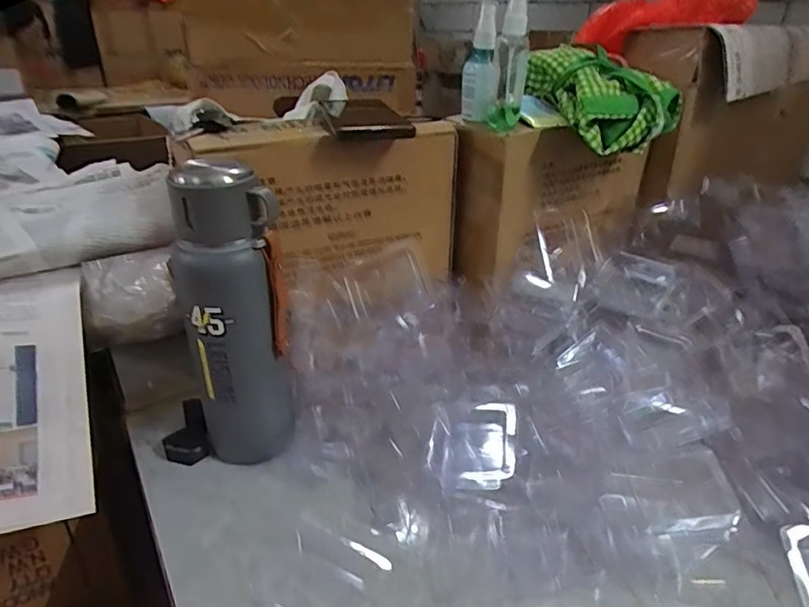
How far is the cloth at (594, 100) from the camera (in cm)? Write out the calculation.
Edges: (530, 54), (676, 128)
True size ~ 18.3 cm
Apparent size = sqrt((676 - 530)**2 + (128 - 54)**2) = 164 px
Focal length ~ 530 px
Depth = focal length * true size / apparent size = 530 * 18.3 / 164 = 59.1 cm
